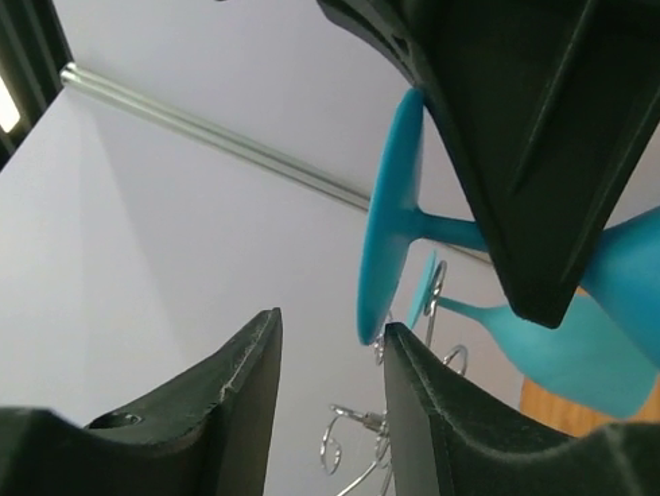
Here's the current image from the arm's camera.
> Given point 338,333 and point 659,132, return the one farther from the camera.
It would be point 338,333.
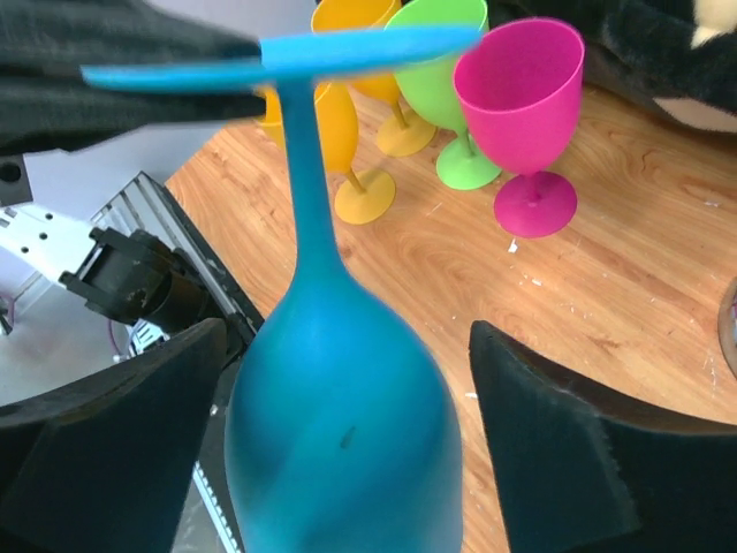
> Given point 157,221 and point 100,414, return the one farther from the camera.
It would be point 157,221.
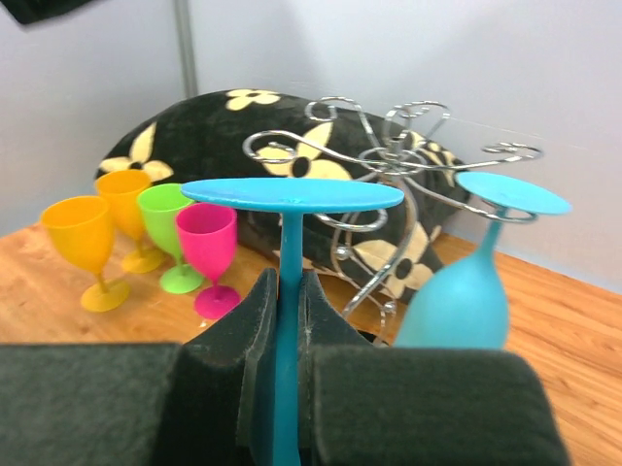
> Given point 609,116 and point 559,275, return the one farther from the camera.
It would be point 559,275.
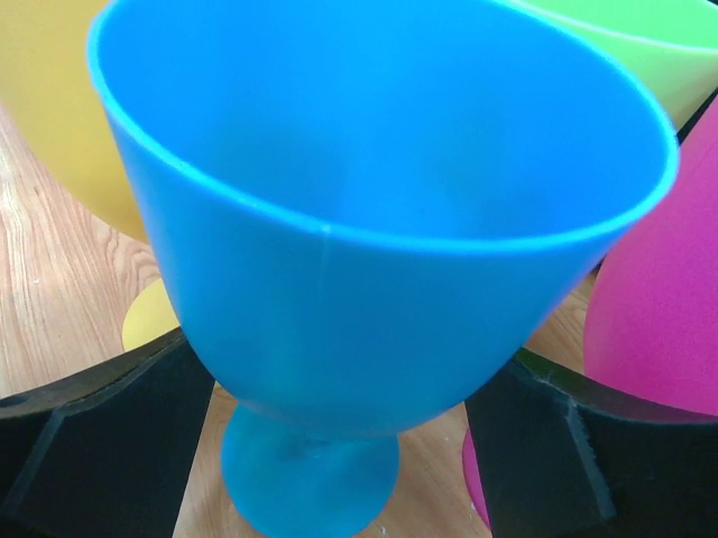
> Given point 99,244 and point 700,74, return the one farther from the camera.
It would be point 99,244.
